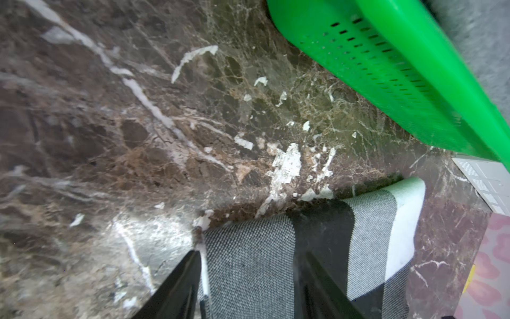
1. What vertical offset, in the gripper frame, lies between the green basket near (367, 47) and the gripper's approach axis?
You need 9.6 centimeters up.
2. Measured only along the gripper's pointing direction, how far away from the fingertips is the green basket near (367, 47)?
6.3 centimeters along the approach axis.
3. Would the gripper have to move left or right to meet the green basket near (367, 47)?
Should be right.
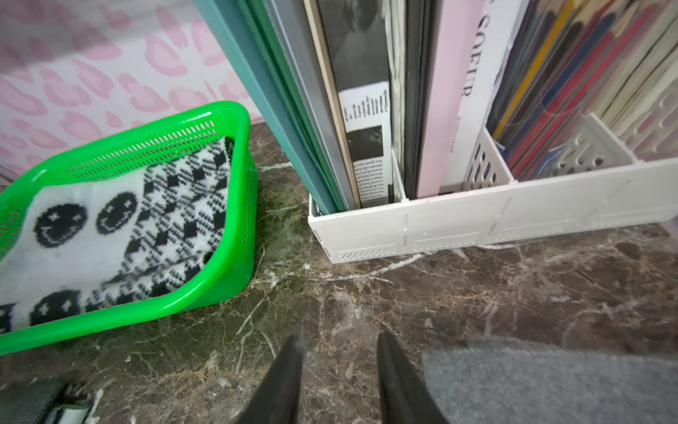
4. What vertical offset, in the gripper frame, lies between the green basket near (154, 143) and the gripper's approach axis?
You need 1.8 centimeters up.
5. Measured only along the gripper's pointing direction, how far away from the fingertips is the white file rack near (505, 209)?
11.8 centimeters along the approach axis.
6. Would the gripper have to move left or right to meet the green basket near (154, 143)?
Should be left.
